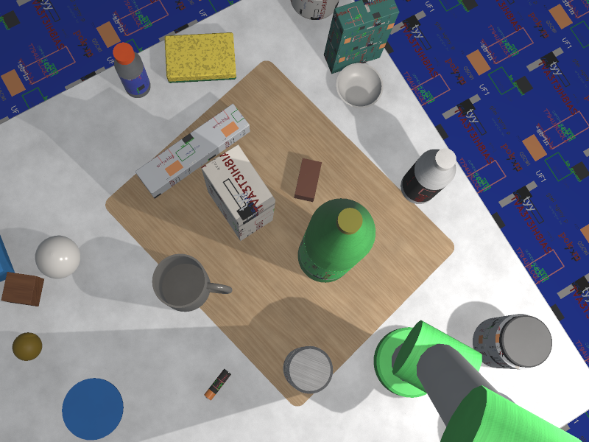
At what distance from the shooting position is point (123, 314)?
1.125m

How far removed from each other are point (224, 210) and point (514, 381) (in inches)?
21.06

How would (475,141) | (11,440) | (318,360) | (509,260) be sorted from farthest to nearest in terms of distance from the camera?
(475,141) → (509,260) → (11,440) → (318,360)

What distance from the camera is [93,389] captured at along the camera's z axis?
1098 millimetres

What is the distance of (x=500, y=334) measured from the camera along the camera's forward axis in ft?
3.368

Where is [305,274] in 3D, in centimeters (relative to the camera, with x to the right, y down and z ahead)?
(1.8, 8.6, 115.0)

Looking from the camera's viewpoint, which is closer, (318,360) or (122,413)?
(318,360)

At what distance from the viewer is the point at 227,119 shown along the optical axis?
3.786ft

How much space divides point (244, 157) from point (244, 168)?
0.053ft

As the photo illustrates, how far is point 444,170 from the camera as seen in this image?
1027 millimetres

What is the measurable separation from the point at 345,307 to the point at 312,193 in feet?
0.625

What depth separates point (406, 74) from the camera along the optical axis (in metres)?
2.184

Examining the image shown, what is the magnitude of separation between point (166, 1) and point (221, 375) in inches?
56.56

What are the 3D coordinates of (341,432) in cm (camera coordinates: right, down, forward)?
(7.4, 32.8, 111.1)

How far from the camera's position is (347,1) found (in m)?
1.245

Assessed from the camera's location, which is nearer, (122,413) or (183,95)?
(122,413)

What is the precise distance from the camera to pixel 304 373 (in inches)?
39.55

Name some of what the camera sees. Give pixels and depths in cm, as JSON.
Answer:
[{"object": "sponge", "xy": [199, 57], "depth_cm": 118.3}, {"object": "battery", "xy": [217, 384], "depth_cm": 110.0}]
